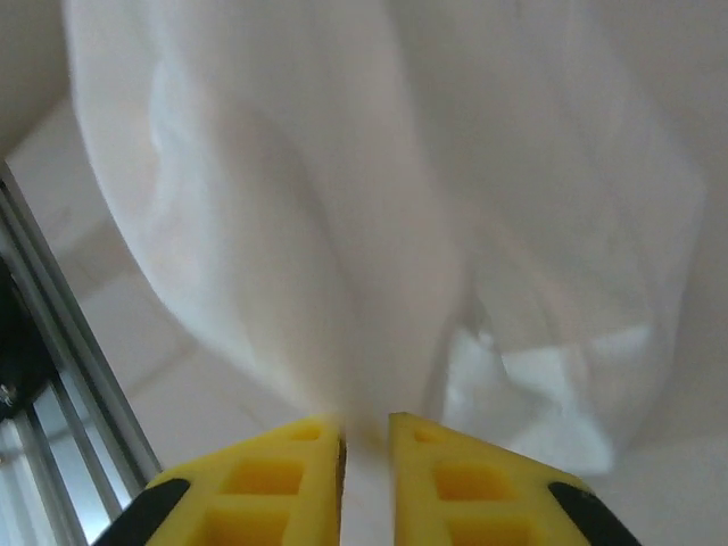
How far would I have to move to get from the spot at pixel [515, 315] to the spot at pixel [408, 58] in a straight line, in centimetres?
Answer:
They're about 19.7 centimetres apart.
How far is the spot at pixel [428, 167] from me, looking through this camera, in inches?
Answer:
It's about 10.8 inches away.
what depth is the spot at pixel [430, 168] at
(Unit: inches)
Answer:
10.8 inches.
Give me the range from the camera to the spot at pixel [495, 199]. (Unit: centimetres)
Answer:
Close to 25.8 centimetres.
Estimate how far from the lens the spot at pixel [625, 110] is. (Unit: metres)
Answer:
It's about 0.253 metres away.
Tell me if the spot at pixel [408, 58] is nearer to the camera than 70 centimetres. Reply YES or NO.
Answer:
YES
